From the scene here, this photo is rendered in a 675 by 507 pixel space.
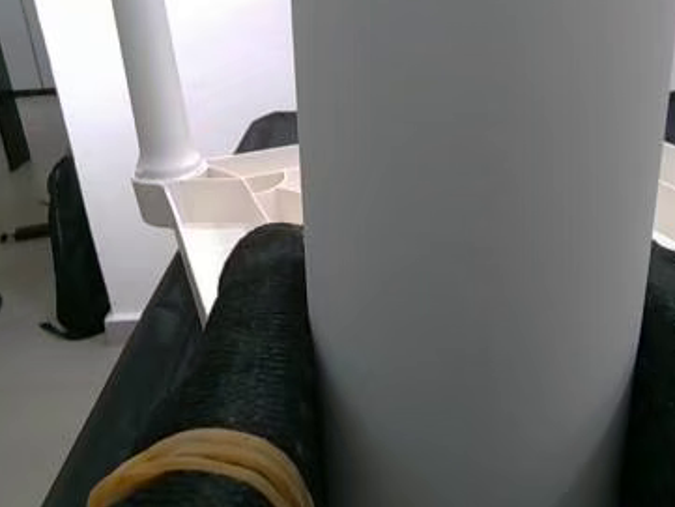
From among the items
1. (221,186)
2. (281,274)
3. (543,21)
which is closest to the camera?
(543,21)

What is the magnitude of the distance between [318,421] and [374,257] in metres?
0.020

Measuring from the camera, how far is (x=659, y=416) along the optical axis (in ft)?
0.222

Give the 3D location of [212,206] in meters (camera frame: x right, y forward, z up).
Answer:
(-0.088, 0.537, 0.033)

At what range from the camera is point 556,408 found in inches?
2.61

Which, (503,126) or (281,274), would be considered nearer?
(503,126)

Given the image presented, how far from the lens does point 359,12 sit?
61 mm

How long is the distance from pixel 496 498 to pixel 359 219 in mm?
29

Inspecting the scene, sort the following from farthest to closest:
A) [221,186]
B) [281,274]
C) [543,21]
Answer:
[221,186]
[281,274]
[543,21]

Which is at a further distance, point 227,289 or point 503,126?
point 227,289

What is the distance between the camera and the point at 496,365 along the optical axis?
64mm

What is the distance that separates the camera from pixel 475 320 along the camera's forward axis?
0.207 feet

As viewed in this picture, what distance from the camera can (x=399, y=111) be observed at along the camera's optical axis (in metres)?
0.061

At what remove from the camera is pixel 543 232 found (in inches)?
2.40

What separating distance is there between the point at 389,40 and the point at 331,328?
2.7 cm

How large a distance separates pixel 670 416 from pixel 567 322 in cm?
1.3

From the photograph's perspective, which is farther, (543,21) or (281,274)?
(281,274)

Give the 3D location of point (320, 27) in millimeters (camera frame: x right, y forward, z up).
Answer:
(-1, 65, 19)

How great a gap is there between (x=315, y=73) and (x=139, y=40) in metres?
0.479

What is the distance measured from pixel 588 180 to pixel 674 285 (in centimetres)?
2.3

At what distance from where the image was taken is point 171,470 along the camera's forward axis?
0.058 m

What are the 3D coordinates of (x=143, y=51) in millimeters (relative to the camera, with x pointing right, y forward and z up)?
(-130, 512, 136)

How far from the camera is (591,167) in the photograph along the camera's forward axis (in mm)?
61
